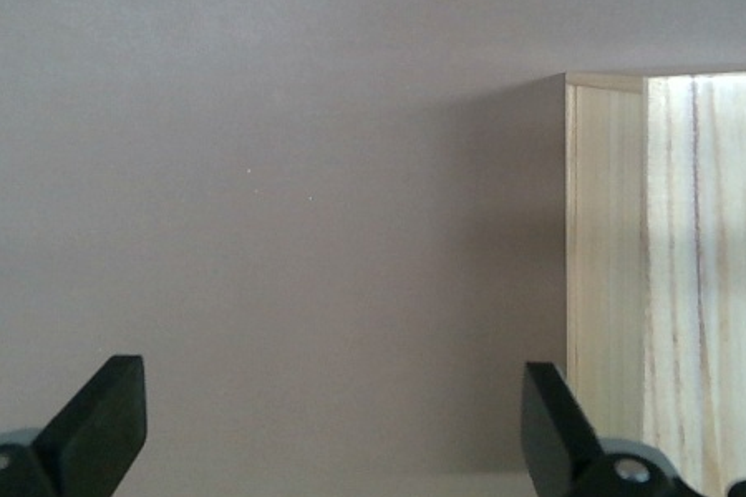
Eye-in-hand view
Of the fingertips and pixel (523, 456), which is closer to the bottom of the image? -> pixel (523, 456)
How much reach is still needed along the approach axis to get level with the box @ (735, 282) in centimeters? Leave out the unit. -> 24.4
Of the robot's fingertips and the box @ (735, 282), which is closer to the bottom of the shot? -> the robot's fingertips
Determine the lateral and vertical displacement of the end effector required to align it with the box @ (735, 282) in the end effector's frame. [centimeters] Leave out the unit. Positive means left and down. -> [-24.2, 4.1]
